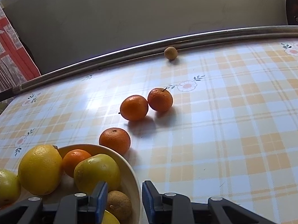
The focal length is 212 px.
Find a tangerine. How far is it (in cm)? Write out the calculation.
Pixel: (114, 140)
Endpoints: (102, 132), (130, 146)
Span in pixels = sqrt((130 - 102)^2 + (146 - 132)^2) = 31 px
Physical span: about 3.7 cm
Depth = focal length * physical span / span in pixels = 212 * 3.7 / 31 = 25.3 cm
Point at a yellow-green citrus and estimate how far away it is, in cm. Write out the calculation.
Pixel: (97, 173)
Endpoints: (73, 177), (119, 170)
Span in pixels = sqrt((119 - 73)^2 + (177 - 170)^2) = 47 px
Physical span: about 4.6 cm
Depth = focal length * physical span / span in pixels = 212 * 4.6 / 47 = 20.7 cm
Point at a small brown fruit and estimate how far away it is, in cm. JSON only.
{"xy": [171, 53], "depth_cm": 38.5}
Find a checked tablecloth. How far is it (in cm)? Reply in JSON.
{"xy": [250, 145], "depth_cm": 19.7}
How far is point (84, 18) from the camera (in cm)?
133.4
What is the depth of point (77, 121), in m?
0.353
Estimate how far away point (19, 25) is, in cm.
143.2
